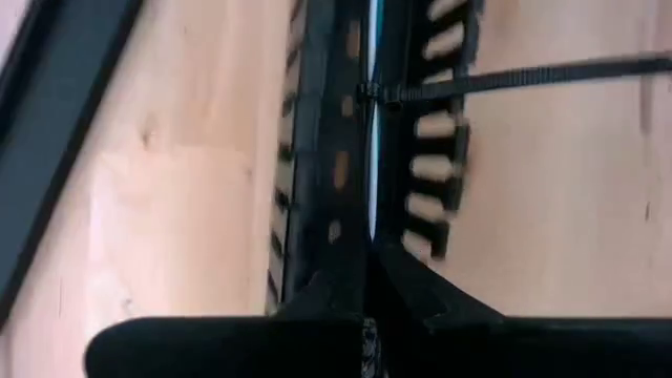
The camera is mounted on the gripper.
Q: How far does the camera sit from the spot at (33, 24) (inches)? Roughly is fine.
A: 7 in.
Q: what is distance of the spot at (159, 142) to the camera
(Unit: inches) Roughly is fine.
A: 7 in.
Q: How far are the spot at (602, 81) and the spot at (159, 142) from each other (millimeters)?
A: 200 mm.
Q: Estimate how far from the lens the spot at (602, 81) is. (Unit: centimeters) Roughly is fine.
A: 14 cm.
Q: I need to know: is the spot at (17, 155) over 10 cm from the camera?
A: Yes.
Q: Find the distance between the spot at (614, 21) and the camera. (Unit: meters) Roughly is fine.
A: 0.14 m.
